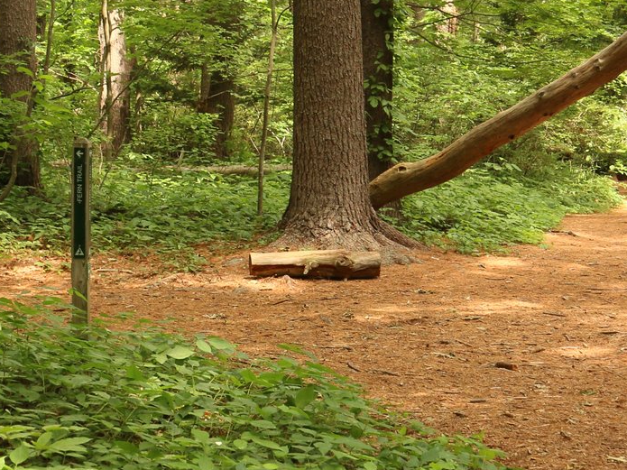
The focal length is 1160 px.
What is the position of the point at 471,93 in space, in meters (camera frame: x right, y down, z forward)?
(2.57, -2.30, 18.60)

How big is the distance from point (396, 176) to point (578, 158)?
12297 millimetres

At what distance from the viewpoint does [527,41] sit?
68.5ft

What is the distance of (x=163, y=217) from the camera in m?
12.9

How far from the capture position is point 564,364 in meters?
7.79

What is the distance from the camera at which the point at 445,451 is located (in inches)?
212

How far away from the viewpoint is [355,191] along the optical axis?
11380 mm

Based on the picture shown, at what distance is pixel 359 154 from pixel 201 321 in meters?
3.51

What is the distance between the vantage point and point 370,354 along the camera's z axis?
7753 mm

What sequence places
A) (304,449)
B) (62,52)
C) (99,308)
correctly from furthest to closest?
(62,52) > (99,308) > (304,449)

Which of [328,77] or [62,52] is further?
[62,52]

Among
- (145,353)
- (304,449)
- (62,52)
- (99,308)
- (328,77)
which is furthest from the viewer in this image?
(62,52)

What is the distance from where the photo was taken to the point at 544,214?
54.0 ft

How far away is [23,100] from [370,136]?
3.99 meters

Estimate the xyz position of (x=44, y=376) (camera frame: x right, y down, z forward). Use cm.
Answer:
(-125, 65, 549)

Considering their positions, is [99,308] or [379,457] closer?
[379,457]

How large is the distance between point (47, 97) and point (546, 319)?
6.03m

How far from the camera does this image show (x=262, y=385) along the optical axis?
5846mm

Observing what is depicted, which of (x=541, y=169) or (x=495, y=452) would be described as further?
(x=541, y=169)

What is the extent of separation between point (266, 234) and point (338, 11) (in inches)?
97.3

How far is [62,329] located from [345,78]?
5.69 meters

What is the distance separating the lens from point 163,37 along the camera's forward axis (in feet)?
56.6

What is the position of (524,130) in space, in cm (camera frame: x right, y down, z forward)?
(219, -109, 1186)
